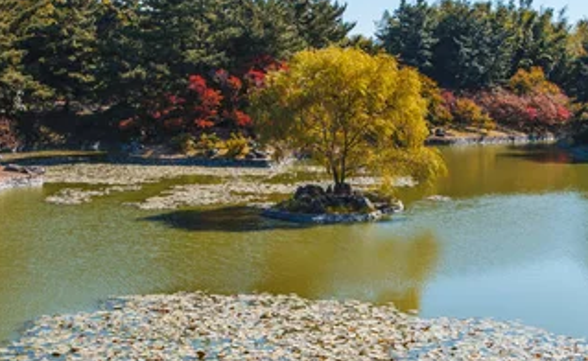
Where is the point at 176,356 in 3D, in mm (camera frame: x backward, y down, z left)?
(-13135, 3012, 2013)

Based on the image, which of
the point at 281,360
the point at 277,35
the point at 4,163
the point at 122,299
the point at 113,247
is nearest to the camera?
the point at 281,360

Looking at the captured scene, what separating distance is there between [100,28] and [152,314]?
50.8 meters

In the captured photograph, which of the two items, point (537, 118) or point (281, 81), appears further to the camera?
point (537, 118)

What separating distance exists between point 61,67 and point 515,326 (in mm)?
48748

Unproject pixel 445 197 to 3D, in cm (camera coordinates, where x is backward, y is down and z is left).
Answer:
(-3272, 75, -648)

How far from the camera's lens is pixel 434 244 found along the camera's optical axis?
2295 cm

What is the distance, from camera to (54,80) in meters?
57.9

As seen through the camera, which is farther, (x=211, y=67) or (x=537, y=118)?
(x=537, y=118)

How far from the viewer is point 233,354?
13.2 metres

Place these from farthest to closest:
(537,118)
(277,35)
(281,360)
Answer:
(537,118), (277,35), (281,360)

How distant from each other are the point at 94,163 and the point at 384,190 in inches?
947

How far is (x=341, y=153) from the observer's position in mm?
28910

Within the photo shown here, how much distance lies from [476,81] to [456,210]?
4704 cm

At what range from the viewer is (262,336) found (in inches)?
559

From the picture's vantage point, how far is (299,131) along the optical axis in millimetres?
28496

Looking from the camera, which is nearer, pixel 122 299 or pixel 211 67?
pixel 122 299

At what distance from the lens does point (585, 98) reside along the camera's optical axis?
200 feet

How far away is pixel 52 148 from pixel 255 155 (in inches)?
660

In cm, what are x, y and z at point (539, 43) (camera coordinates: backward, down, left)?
(-7813, -1399, -2501)

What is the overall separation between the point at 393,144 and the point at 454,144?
3601 cm

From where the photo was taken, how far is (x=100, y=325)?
1498 centimetres

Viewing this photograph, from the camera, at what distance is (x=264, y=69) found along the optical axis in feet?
172
